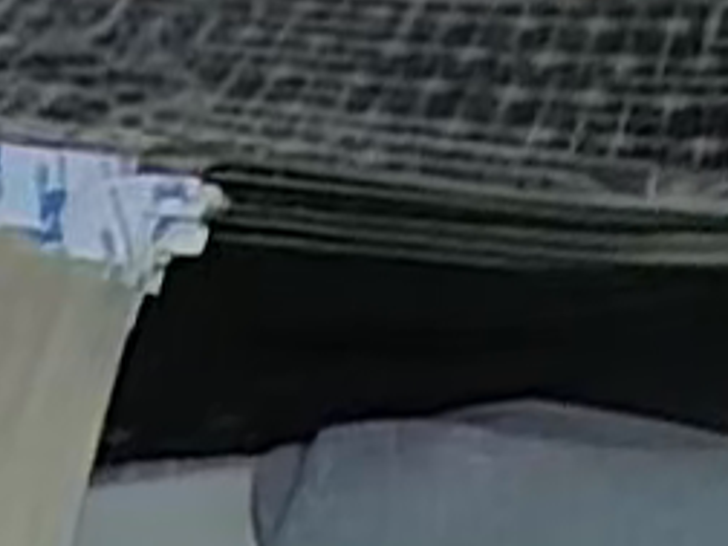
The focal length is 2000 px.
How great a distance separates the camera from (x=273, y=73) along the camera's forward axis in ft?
1.595

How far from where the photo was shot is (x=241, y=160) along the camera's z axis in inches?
18.22

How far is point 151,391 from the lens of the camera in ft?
1.550

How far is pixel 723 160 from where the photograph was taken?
45.6 centimetres

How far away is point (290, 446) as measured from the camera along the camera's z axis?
496 mm

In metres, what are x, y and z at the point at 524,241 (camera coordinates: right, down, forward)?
(0.035, -0.007, 0.435)

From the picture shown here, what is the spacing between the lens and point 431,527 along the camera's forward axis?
0.452m

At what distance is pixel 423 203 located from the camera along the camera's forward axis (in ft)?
1.445

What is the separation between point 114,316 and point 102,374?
1.2 cm

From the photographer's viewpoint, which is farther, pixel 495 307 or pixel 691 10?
pixel 691 10

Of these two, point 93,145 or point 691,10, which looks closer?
point 93,145

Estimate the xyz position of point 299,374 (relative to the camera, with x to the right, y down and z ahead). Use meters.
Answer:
(-0.015, 0.024, 0.474)

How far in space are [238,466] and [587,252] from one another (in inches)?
4.53

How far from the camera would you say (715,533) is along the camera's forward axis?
0.459 metres

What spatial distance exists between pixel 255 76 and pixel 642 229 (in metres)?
0.107

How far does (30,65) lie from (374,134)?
0.088 metres

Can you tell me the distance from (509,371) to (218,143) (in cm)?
8.7

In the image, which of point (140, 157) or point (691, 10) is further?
point (691, 10)

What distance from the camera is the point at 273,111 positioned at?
474 millimetres

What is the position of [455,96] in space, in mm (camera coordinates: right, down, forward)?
(22, -42, 487)

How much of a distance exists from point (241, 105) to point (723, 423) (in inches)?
5.54
